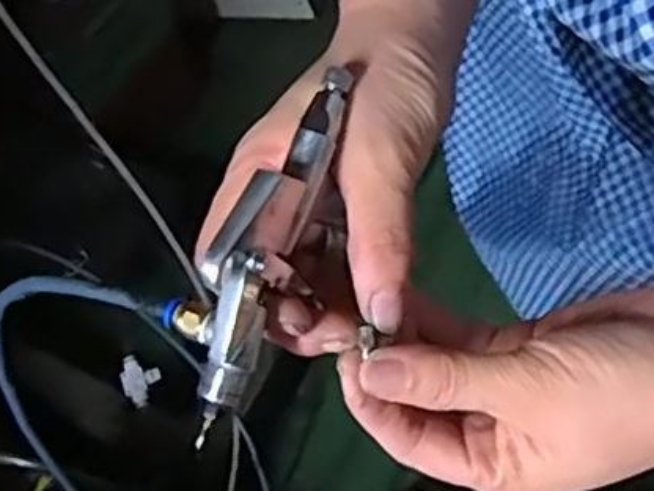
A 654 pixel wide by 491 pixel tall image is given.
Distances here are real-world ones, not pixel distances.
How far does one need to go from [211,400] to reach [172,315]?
1.28 inches

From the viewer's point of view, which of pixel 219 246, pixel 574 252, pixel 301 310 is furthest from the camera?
pixel 574 252

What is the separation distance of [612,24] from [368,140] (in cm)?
9.7

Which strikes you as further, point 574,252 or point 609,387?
point 574,252

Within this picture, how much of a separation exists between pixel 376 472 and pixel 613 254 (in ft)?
2.448

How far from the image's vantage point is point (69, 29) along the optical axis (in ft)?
3.881

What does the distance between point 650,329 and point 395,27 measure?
136 millimetres

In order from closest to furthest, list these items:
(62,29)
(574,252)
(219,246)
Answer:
(219,246) → (574,252) → (62,29)

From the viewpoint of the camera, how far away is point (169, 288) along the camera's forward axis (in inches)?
50.14

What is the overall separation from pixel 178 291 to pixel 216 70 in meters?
0.449

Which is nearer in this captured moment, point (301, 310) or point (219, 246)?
point (219, 246)

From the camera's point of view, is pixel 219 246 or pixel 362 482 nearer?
pixel 219 246

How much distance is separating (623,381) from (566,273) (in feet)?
1.268

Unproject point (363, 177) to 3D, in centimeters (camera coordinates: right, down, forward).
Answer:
(1.2, -2.3, 29.7)

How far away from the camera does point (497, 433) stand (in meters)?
0.305

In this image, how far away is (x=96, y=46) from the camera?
1.234 metres

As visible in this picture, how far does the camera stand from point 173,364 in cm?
122.4

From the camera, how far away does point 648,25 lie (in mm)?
283

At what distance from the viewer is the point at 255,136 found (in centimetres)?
31.1

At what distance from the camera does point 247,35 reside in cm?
159.5

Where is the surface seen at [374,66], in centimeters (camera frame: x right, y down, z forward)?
(1.7, -6.2, 30.6)

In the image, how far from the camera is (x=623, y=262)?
1.984 ft

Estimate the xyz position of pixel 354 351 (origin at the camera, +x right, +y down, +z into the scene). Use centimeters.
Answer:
(0.9, 3.6, 29.9)
